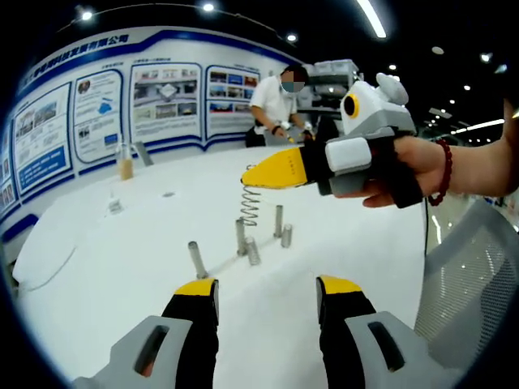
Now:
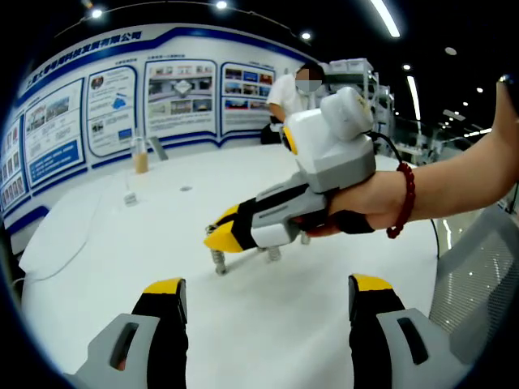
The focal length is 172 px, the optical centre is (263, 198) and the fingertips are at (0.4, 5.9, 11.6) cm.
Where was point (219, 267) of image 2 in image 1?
[200, 273]
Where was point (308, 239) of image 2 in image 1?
[289, 242]
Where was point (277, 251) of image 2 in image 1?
[257, 256]
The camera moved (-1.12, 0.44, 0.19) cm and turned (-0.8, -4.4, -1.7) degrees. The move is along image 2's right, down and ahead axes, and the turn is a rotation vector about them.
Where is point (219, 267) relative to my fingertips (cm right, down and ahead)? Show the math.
Same point in image 1: (200, 273)
Lens distortion: too large to triangulate
Depth: about 20.1 cm
Right of the camera: about -5.6 cm
Down from the camera: about 8.7 cm
From the fingertips = (right, down, depth) - fingertips = (-5.6, 8.7, 20.1) - (0.4, 5.9, 11.6) = (-6.0, 2.8, 8.5) cm
Would closing now pinch that exact spot? no
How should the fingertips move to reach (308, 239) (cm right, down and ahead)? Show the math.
Same point in image 1: (289, 242)
Lens distortion: small
Corrected for the turn = (289, 242) rotated by (0.8, 4.4, 1.7) degrees = (301, 241)
Shift in x = 301 - 308 = -7 px, too small to triangulate
Depth: about 26.5 cm
Right of the camera: about 7.2 cm
Down from the camera: about 6.6 cm
From the fingertips = (right, down, depth) - fingertips = (7.2, 6.6, 26.5) - (0.4, 5.9, 11.6) = (6.8, 0.7, 14.9) cm
Would closing now pinch that exact spot? no
